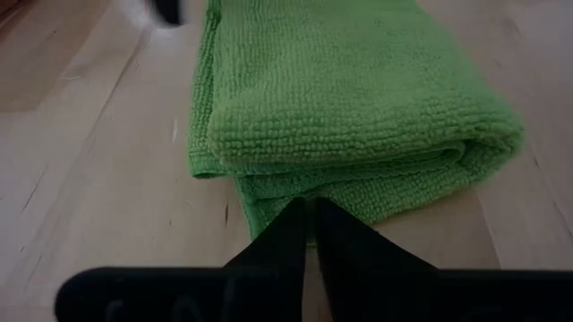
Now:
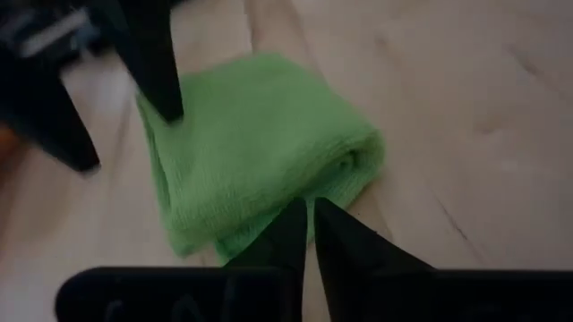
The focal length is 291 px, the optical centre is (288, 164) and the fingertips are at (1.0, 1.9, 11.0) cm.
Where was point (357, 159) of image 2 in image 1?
[466, 154]
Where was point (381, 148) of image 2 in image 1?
[515, 151]
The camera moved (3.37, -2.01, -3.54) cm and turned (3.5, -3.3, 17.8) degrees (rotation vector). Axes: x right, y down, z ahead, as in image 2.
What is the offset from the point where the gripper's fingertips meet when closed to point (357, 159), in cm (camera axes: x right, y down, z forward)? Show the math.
Match in image 1: (466, 154)
Lens distortion: small
With the camera's turn undone = (466, 154) rotated by (-3.5, 3.3, -17.8) degrees = (479, 113)
Shift in x = 479 - 357 = 122 px
Pixels from centre = 479 - 288 = 191 px
Depth = (focal length × move right - pixels from centre × move ahead) / shift = (291 × 3.37 - 191 × (-3.54)) / 122 = (980.67 - (-676.14)) / 122 = 1656.81 / 122 = 13.6 cm
Right of the camera = (x - centre x) × depth / focal length = (357 - 288) × 13.6 / 291 = 3.2 cm
Down from the camera = (y - centre y) × depth / focal length = (159 - 164) × 13.6 / 291 = -0.2 cm
From the fingertips = (right, down, depth) - fingertips = (3.2, -0.2, 13.6) - (1.0, 1.9, 11.0) = (2.2, -2.1, 2.6) cm
Between the fingers? no
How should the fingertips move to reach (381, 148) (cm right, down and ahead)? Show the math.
Match in image 1: (515, 151)
Lens distortion: small
With the camera's turn undone = (515, 151) rotated by (-3.5, 3.3, -17.8) degrees = (528, 94)
Shift in x = 528 - 381 = 147 px
Pixels from centre = 528 - 288 = 240 px
Depth = (focal length × move right - pixels from centre × move ahead) / shift = (291 × 3.37 - 240 × (-3.54)) / 147 = (980.67 - (-849.6)) / 147 = 1830.27 / 147 = 12.5 cm
Right of the camera = (x - centre x) × depth / focal length = (381 - 288) × 12.5 / 291 = 4.0 cm
Down from the camera = (y - centre y) × depth / focal length = (148 - 164) × 12.5 / 291 = -0.7 cm
From the fingertips = (right, down, depth) - fingertips = (4.0, -0.7, 12.5) - (1.0, 1.9, 11.0) = (3.0, -2.6, 1.5) cm
Between the fingers? no
